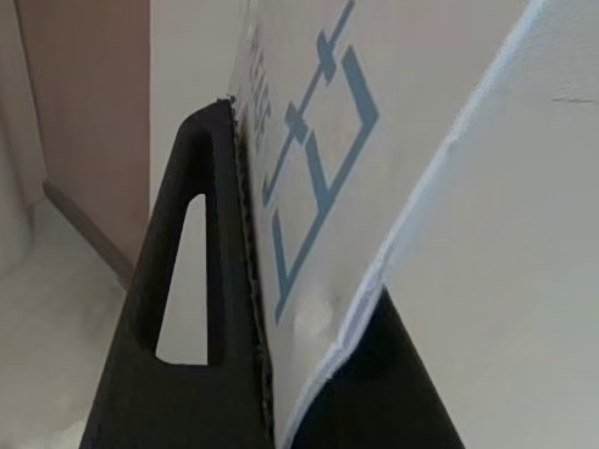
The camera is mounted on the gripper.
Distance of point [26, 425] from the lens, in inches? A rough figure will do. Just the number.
39
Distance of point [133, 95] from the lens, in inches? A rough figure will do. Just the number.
31
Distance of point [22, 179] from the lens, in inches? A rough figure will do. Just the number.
41
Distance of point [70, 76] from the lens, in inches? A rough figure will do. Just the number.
33
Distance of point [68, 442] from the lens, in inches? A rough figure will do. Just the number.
39
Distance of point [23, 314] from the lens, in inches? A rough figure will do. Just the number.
42
